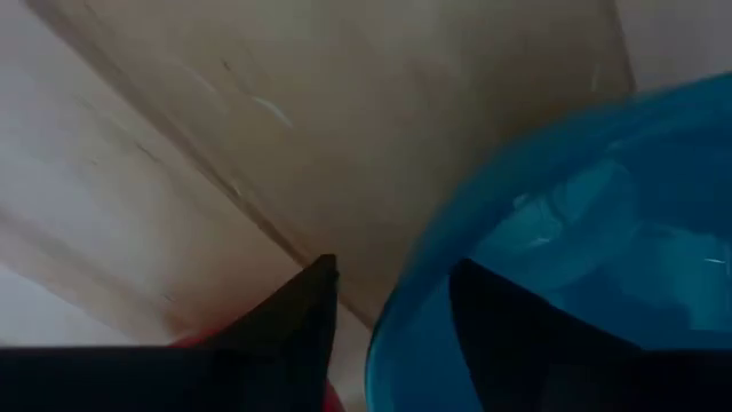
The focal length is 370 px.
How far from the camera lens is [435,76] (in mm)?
124

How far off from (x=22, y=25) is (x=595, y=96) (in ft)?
0.608

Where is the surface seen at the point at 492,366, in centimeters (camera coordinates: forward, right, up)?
(8.0, 2.7, -3.4)

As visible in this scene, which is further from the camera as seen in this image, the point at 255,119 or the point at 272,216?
the point at 272,216

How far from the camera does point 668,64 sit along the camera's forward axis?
0.411ft

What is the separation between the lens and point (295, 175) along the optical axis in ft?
0.458

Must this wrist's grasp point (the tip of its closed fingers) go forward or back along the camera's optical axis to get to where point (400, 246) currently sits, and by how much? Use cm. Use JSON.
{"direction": "forward", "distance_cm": 5.0}

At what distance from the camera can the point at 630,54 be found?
0.123 m

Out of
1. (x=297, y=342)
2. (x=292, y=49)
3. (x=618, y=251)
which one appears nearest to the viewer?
(x=297, y=342)

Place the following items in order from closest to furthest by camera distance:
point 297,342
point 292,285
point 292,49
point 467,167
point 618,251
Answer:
point 297,342, point 292,285, point 292,49, point 467,167, point 618,251

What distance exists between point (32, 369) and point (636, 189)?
18.0 cm

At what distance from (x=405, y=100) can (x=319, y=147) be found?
35mm

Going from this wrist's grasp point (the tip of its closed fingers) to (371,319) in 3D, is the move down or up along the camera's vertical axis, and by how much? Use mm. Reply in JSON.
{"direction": "down", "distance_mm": 35}

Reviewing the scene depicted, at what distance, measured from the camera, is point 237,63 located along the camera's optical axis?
118 millimetres

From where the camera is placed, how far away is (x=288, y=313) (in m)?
0.069

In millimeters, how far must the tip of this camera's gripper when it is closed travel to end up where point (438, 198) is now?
48

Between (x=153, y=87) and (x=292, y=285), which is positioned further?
(x=153, y=87)

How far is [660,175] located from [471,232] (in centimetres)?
10.8

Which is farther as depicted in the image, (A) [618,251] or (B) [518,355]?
(A) [618,251]

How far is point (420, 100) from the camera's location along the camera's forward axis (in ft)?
0.418

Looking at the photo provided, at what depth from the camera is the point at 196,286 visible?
0.165m

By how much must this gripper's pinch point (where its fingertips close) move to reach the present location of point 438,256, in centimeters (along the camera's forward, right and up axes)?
(-1.9, 0.7, 0.8)

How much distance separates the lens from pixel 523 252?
15.8 cm

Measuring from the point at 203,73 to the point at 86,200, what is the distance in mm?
71

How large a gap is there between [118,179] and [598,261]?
0.202 meters

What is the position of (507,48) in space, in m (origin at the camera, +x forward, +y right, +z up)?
(0.120, 0.045, 0.053)

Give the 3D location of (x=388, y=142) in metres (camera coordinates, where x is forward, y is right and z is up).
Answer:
(0.135, 0.007, 0.024)
